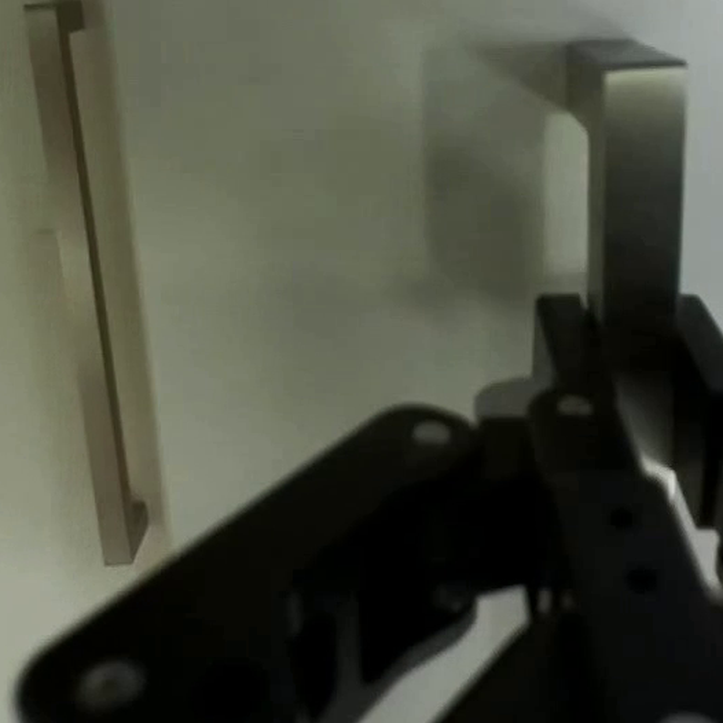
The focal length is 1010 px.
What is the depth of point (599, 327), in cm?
15.4
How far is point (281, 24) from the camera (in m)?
0.18
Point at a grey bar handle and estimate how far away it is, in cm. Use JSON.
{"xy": [55, 18], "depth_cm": 38.3}
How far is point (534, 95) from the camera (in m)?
0.18
